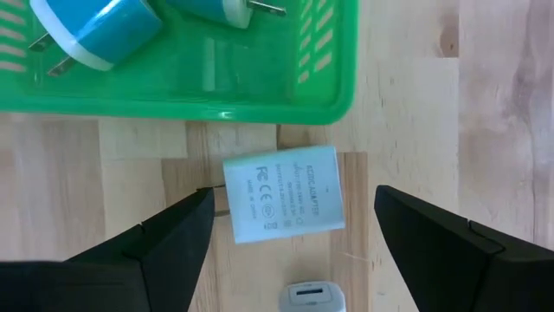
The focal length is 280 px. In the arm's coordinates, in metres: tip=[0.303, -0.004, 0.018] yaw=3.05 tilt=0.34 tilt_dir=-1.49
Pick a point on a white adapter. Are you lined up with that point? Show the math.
White adapter: at (312, 295)
Spot straight below the gripper: (301, 200)
Offset right in the image: about 0.006 m
Offset up in the image: about -0.045 m
Image right, in the arm's axes = (cos(yaw), sin(yaw)) = (cos(3.05), sin(3.05)) = (-0.996, 0.091)
Image up, in the arm's axes = (-sin(yaw), cos(yaw)) = (-0.091, -0.996)
Move = offset right * image right + offset up * image up = 0.006 * (-0.996, 0.091) + (-0.045) * (-0.091, -0.996) = (-0.002, 0.045) m
New position = tip + move = (0.303, -0.004) + (-0.002, 0.045) = (0.301, 0.041) m
Length of the move = sqrt((-0.002)^2 + 0.045^2) = 0.045 m
Lined up (within 0.02 m)? 0.045 >= 0.02, so no
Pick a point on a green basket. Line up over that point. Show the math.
Green basket: at (268, 73)
Spot straight below the gripper: (301, 200)
Offset right in the image: about -0.015 m
Offset up in the image: about 0.056 m
Image right, in the arm's axes = (cos(yaw), sin(yaw)) = (cos(3.05), sin(3.05)) = (-0.996, 0.091)
Image up, in the arm's axes = (-sin(yaw), cos(yaw)) = (-0.091, -0.996)
Move = offset right * image right + offset up * image up = -0.015 * (-0.996, 0.091) + 0.056 * (-0.091, -0.996) = (0.010, -0.057) m
New position = tip + move = (0.303, -0.004) + (0.010, -0.057) = (0.313, -0.061) m
Length of the move = sqrt(0.010^2 + (-0.057)^2) = 0.058 m
Lined up to begin with (within 0.02 m)? 0.058 >= 0.02, so no
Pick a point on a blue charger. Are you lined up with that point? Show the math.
Blue charger: at (99, 29)
Spot straight below the gripper: (301, 200)
Offset right in the image: about -0.077 m
Offset up in the image: about 0.065 m
Image right, in the arm's axes = (cos(yaw), sin(yaw)) = (cos(3.05), sin(3.05)) = (-0.996, 0.091)
Image up, in the arm's axes = (-sin(yaw), cos(yaw)) = (-0.091, -0.996)
Move = offset right * image right + offset up * image up = -0.077 * (-0.996, 0.091) + 0.065 * (-0.091, -0.996) = (0.071, -0.072) m
New position = tip + move = (0.303, -0.004) + (0.071, -0.072) = (0.374, -0.076) m
Length of the move = sqrt(0.071^2 + (-0.072)^2) = 0.101 m
Lined up (within 0.02 m)? 0.101 >= 0.02, so no
